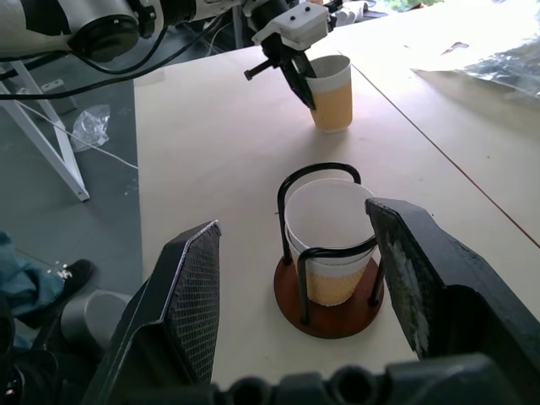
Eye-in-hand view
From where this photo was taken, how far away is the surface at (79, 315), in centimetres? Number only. 42.0
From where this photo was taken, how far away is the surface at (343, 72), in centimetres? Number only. 39.5
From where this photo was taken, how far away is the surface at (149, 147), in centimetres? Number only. 47.8
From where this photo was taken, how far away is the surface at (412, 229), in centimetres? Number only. 7.2
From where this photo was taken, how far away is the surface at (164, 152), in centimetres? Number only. 46.7
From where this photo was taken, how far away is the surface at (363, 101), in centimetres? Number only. 52.2
